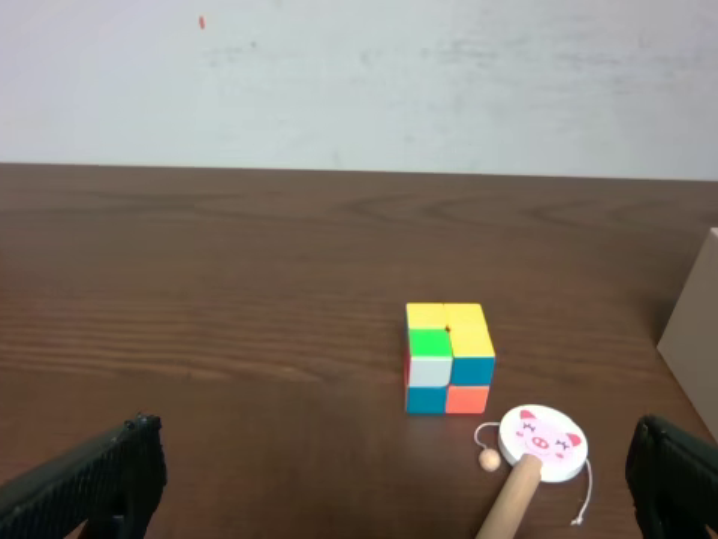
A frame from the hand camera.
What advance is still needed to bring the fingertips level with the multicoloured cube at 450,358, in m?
0.157

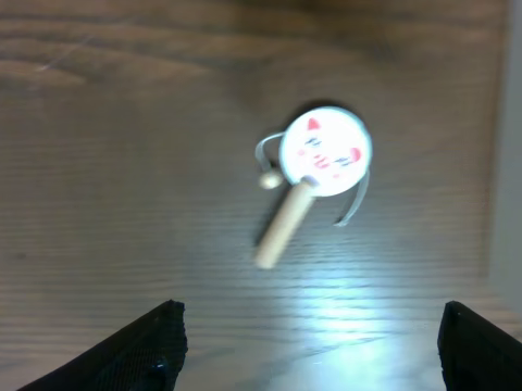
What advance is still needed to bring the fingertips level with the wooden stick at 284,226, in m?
0.110

